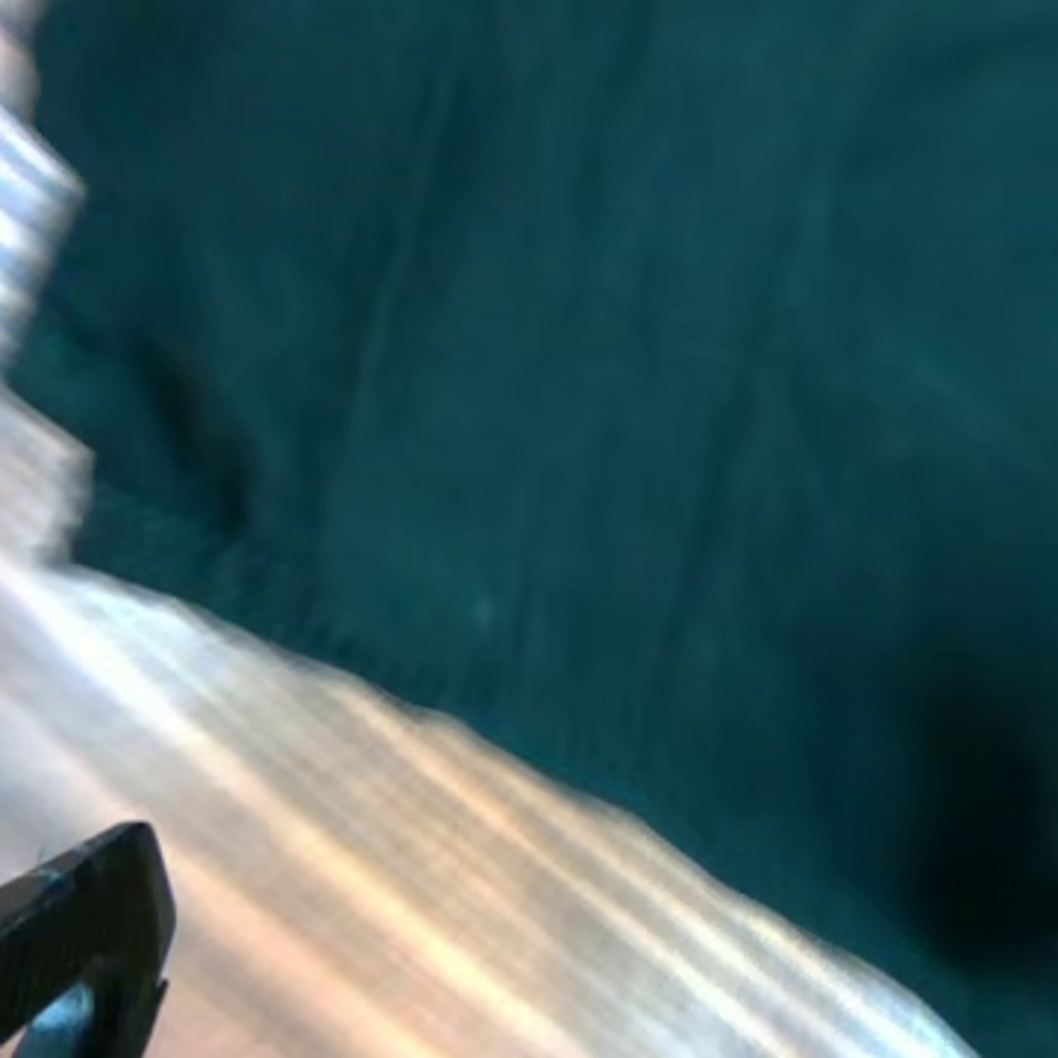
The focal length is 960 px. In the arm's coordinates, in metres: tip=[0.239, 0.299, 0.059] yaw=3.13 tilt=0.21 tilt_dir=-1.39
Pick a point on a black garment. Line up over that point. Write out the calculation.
Black garment: at (865, 398)
Spot straight below the gripper: (654, 650)
Error right in the picture ≈ 0.032 m
Error up in the picture ≈ 0.042 m
Picture right, in the arm's axes = (cos(yaw), sin(yaw)) = (cos(3.13), sin(3.13)) = (-1.000, 0.012)
Picture up, in the arm's axes = (-sin(yaw), cos(yaw)) = (-0.012, -1.000)
Move = error right * picture right + error up * picture up = 0.032 * (-1.000, 0.012) + 0.042 * (-0.012, -1.000) = (-0.033, -0.042) m
New position = tip + move = (0.239, 0.299) + (-0.033, -0.042) = (0.206, 0.257) m
Distance to move = sqrt((-0.033)^2 + (-0.042)^2) = 0.053 m
Lined up before moving (within 0.02 m)? 0.053 >= 0.02, so no
